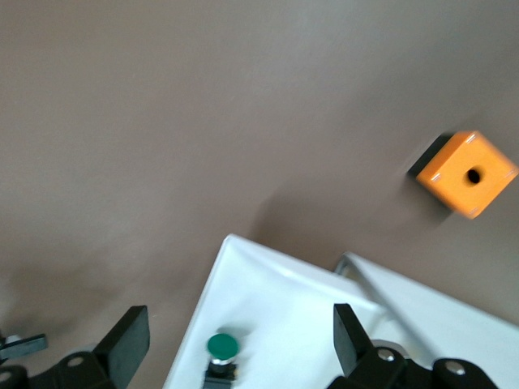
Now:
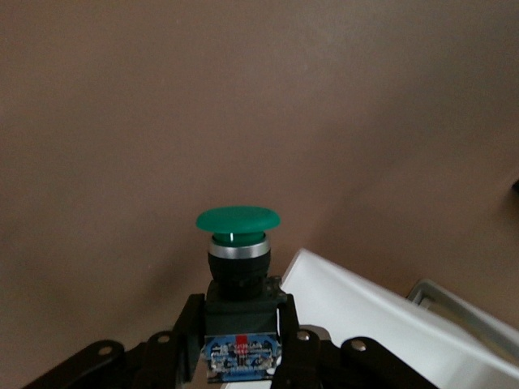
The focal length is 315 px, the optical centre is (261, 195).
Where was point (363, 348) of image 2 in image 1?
on the gripper
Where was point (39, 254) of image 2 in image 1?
[52, 256]
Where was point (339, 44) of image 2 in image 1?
[254, 79]
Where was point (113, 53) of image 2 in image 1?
[89, 104]
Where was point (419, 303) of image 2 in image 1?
[340, 270]
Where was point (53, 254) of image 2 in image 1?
[62, 254]
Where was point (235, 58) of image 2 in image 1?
[177, 98]
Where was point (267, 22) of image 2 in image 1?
[197, 69]
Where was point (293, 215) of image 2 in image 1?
[236, 211]
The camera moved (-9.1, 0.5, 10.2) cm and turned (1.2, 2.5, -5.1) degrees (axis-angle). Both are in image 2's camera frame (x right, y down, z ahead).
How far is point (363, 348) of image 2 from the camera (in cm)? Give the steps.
Same point in image 1: it moves with the camera, so can't triangulate
Depth by eye ≈ 10.5 cm
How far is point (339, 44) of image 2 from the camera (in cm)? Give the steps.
Same point in image 1: (254, 79)
Lens distortion: small
Corrected for the turn = (254, 79) rotated by (-1.2, -2.5, 5.1) degrees = (250, 86)
Shift in x = 250 − 339 = -89 px
Pixels from centre = 250 − 261 = -11 px
Depth = (focal length × move right − pixels from centre × move ahead) ÷ shift = (315 × (-9.1) − (-11) × 10.2) ÷ (-89) = (-2866.5 − (-112.2)) ÷ (-89) = -2754.3 ÷ (-89) = 30.9 cm
